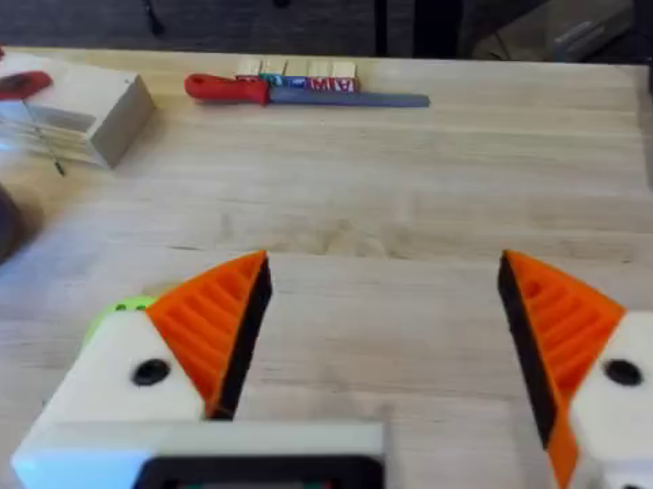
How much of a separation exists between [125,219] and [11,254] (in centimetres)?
12.0

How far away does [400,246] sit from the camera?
51.8 cm

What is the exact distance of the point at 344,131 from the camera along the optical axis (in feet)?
2.01

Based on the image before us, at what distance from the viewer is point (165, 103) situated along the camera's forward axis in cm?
66.9

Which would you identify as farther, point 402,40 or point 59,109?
point 402,40

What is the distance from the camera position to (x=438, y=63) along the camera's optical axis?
65.9cm

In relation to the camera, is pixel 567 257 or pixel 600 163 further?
pixel 600 163

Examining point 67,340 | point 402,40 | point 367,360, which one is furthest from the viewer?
point 402,40

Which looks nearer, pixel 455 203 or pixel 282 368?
pixel 282 368

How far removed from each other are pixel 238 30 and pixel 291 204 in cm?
191.9

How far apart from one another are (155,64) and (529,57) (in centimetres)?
151.8

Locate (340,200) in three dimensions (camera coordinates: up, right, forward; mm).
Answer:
(50, 17, 557)

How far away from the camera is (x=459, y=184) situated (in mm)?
553

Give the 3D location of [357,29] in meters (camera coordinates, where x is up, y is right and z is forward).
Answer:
(0.940, 0.134, 2.149)

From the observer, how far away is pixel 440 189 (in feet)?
1.81

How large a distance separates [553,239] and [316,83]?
0.35 metres

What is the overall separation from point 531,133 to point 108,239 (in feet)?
1.64

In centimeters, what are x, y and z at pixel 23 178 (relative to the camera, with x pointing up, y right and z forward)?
(7.8, -35.5, 62.2)

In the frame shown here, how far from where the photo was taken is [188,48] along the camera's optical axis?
2.19m

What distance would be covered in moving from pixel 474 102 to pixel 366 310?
0.32 metres

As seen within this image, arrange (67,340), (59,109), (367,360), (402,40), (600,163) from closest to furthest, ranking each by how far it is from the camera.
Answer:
(367,360) < (67,340) < (600,163) < (59,109) < (402,40)

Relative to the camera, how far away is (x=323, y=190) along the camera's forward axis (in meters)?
0.57

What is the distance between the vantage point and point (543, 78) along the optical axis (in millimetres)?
627
